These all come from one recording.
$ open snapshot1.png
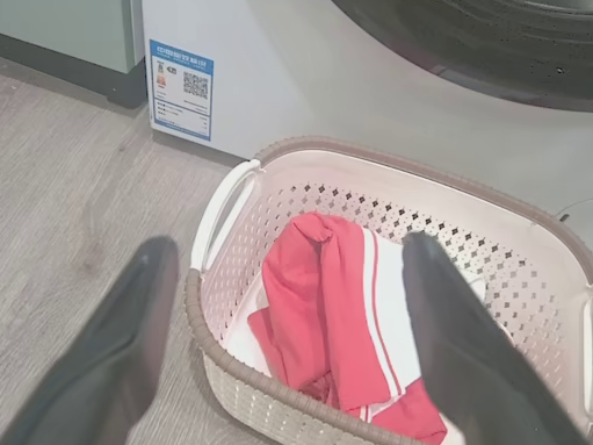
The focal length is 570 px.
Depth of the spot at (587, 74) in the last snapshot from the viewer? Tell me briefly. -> Roughly 40.8 centimeters.
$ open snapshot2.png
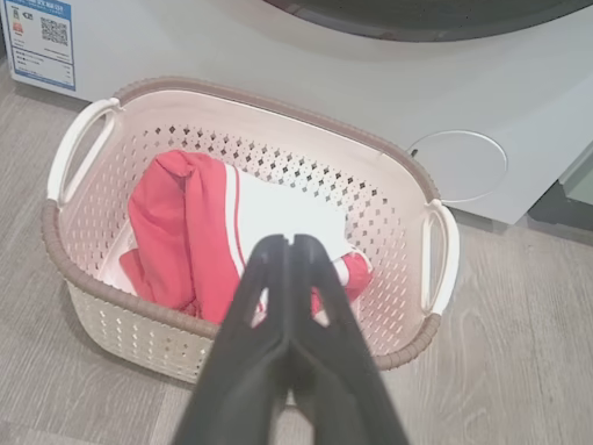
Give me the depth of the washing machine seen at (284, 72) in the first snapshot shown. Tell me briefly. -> About 54.8 centimeters from the camera.
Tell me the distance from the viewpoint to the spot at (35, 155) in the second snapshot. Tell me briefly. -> Roughly 63.5 centimeters from the viewpoint.
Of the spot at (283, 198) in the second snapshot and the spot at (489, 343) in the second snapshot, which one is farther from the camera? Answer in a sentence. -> I'd go with the spot at (489, 343) in the second snapshot.
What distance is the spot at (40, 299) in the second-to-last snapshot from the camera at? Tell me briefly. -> Roughly 55.1 centimeters from the viewpoint.
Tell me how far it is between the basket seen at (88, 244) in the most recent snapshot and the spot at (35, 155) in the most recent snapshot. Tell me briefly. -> About 21.0 centimeters.
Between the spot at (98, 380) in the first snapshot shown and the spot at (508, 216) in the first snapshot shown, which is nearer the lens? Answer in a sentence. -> The nearer one is the spot at (98, 380) in the first snapshot shown.
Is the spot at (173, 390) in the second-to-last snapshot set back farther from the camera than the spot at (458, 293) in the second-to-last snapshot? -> Yes.
